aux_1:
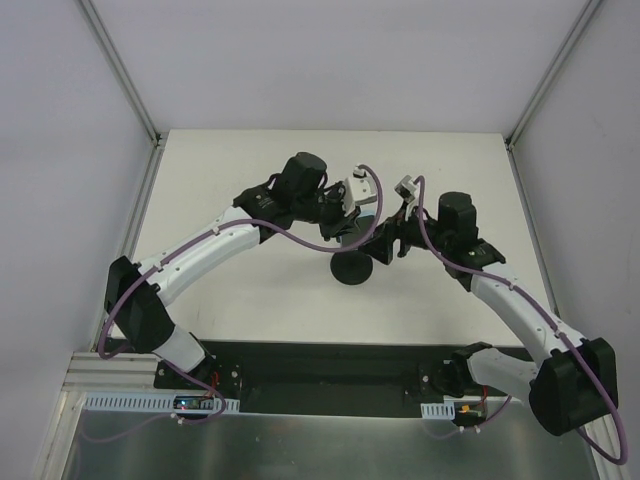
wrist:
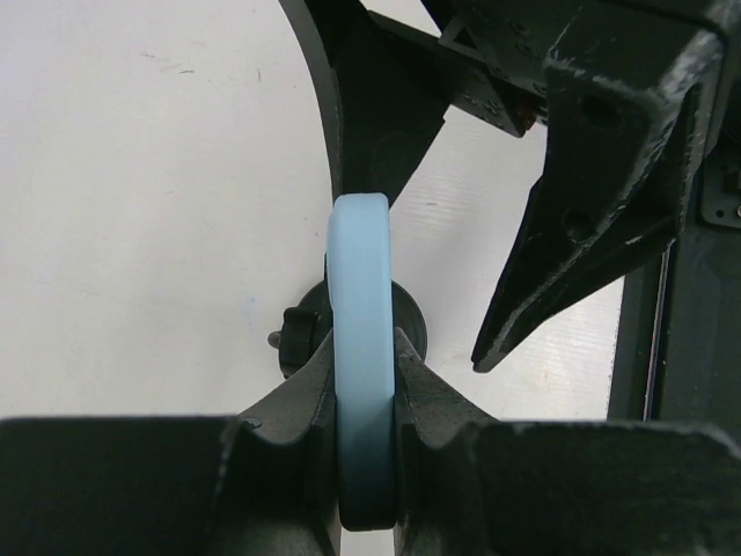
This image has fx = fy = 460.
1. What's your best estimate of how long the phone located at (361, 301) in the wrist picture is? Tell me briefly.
Around 6.8 cm, longest side.
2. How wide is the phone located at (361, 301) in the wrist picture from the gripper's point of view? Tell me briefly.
Close to 1.2 cm.
